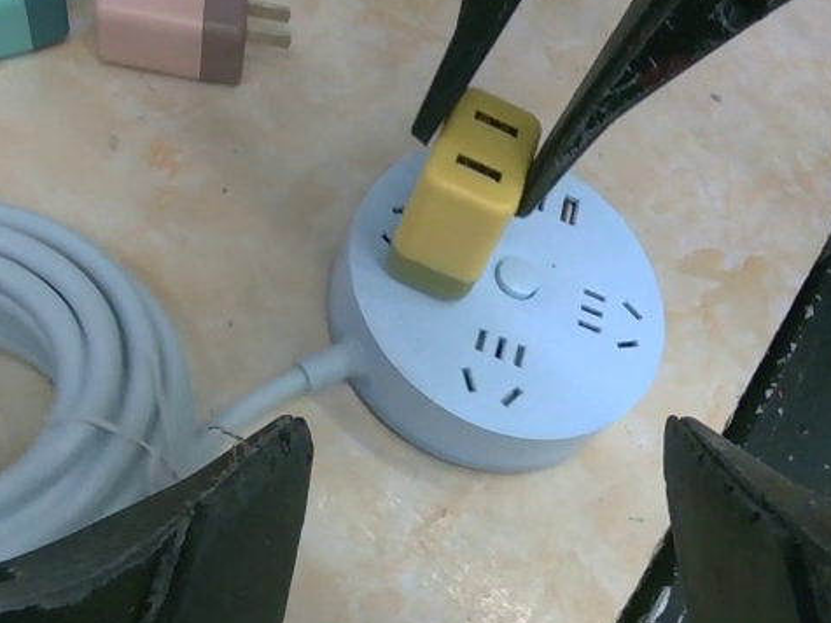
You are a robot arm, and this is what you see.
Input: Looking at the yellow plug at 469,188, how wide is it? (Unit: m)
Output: Around 0.025 m, I'd say.
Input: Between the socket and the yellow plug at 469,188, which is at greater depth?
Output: The socket is farther.
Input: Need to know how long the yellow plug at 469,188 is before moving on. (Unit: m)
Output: It measures roughly 0.056 m.
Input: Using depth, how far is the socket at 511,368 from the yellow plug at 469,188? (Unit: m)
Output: It's about 0.060 m.
